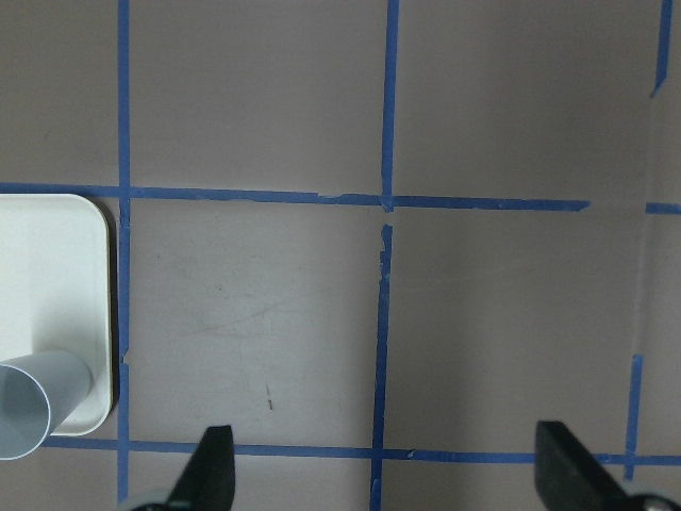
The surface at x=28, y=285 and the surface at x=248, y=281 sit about 0.21 m from each other.
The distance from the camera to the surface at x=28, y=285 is 0.46 m.
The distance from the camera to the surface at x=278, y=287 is 0.46 m.
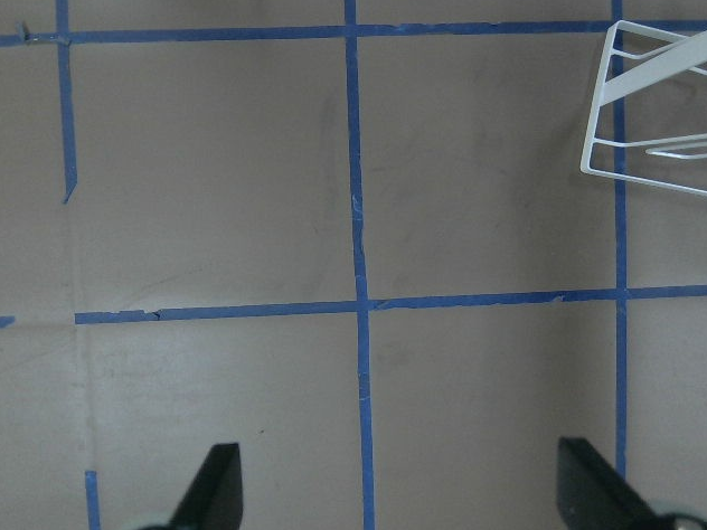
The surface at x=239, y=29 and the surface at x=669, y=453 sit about 0.55 m from each other.
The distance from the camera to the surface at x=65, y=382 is 0.46 m.
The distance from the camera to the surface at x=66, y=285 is 0.45 m.
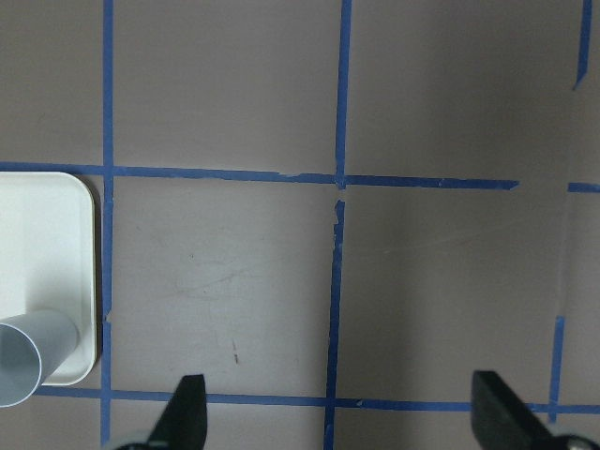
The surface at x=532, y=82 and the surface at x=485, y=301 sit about 0.23 m from each other.
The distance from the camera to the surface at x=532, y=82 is 0.45 m.
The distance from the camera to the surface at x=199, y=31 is 0.44 m.
